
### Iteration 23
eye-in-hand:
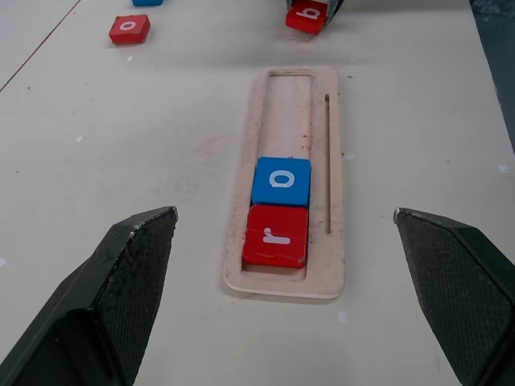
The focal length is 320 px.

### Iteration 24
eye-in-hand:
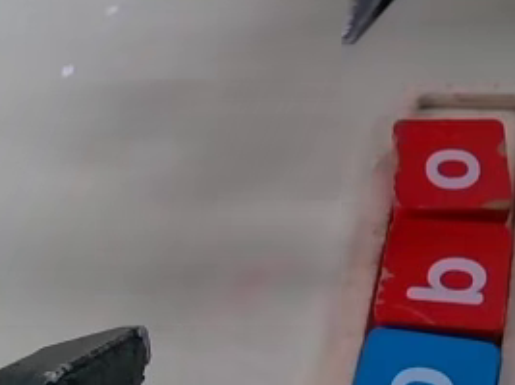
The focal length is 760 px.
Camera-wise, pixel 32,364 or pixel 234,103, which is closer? pixel 32,364
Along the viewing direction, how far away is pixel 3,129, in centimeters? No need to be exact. 26
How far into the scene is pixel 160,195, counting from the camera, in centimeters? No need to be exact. 23
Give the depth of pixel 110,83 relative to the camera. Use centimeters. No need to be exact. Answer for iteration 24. 27
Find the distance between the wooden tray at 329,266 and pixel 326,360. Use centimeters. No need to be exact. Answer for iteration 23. 4
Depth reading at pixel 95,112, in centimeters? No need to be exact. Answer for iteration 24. 26
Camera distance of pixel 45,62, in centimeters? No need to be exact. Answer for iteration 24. 29
